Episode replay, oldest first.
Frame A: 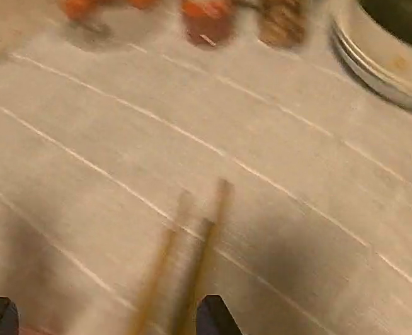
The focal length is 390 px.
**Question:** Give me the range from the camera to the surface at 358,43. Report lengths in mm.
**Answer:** roughly 342 mm

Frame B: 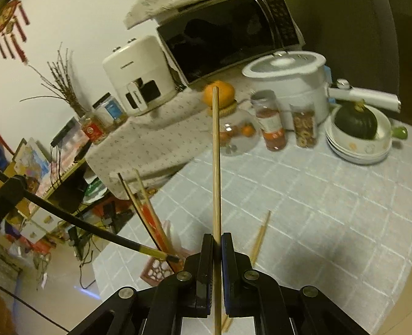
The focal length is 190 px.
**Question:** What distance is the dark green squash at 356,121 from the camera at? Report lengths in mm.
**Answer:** roughly 280 mm

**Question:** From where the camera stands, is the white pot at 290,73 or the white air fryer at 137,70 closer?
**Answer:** the white pot

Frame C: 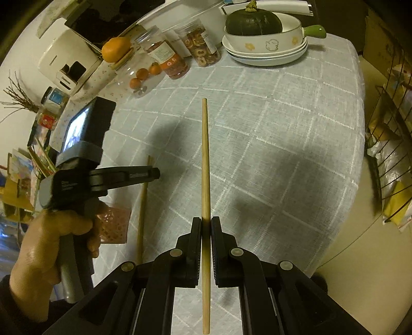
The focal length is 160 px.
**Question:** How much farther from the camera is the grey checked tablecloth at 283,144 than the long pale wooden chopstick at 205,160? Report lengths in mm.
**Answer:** roughly 43 mm

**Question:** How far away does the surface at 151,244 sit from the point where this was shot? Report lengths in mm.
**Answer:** roughly 236 mm

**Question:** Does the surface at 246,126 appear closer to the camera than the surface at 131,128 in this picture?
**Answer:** yes

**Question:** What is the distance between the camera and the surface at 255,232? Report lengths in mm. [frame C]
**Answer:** roughly 175 mm

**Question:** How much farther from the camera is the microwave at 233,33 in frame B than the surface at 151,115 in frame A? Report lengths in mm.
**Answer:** 148 mm

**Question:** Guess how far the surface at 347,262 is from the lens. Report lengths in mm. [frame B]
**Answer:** roughly 209 mm

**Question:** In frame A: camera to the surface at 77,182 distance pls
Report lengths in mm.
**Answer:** roughly 326 mm

